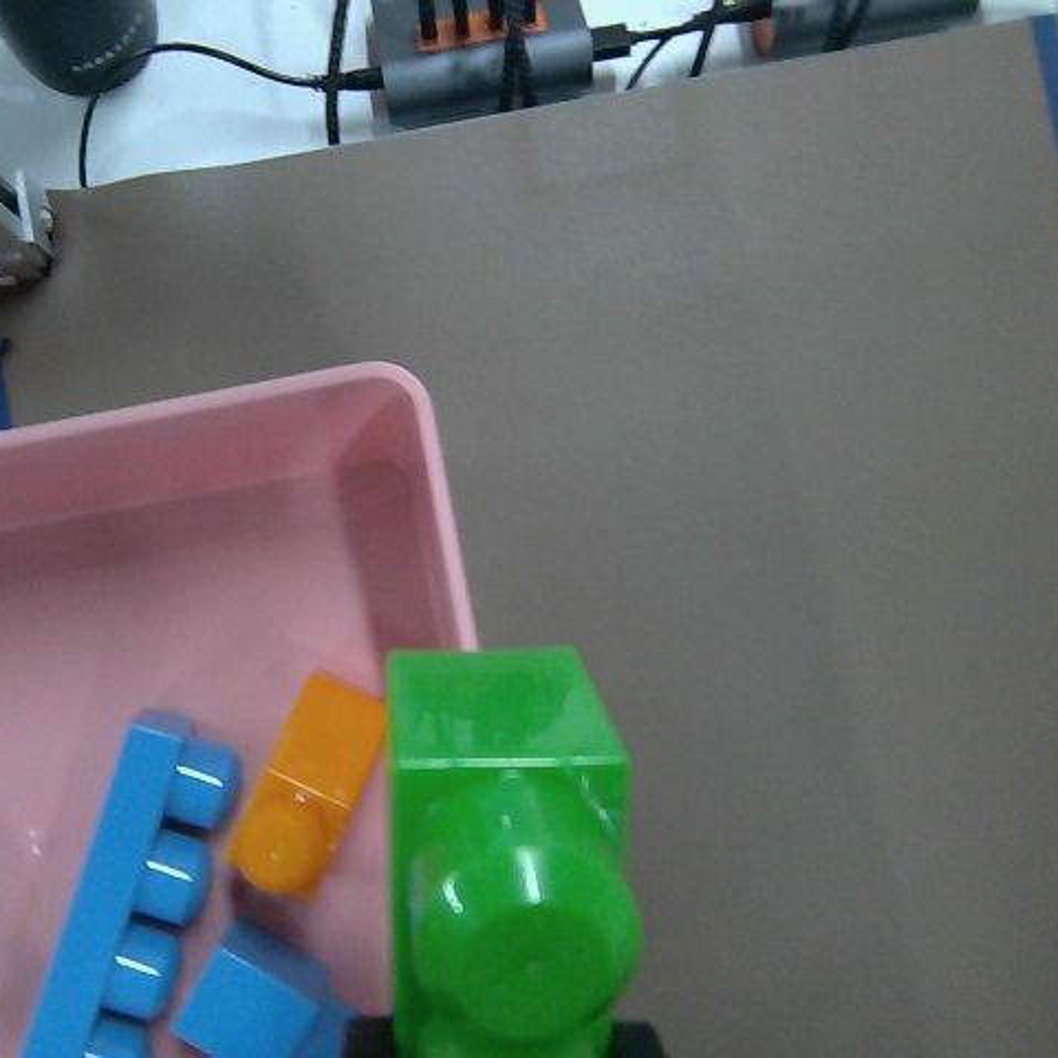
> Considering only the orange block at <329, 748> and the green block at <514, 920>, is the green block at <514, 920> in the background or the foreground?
the foreground
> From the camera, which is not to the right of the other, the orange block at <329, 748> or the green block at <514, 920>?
the orange block
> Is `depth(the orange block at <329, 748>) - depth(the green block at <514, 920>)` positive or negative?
positive
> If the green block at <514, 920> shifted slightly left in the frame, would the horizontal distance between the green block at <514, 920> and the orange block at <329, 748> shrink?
yes
